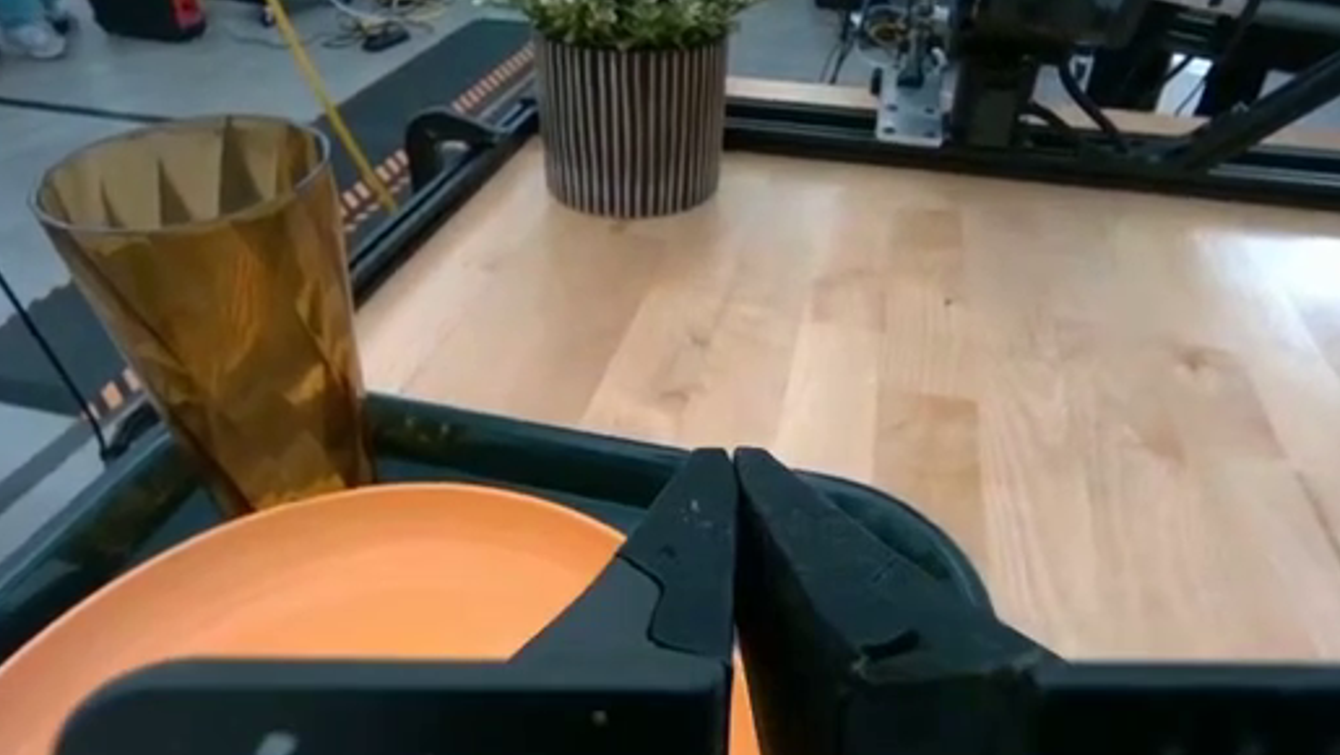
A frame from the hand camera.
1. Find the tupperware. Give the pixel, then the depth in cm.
Tupperware not found
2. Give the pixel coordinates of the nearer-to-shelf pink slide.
Nearer-to-shelf pink slide not visible
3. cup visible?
Yes
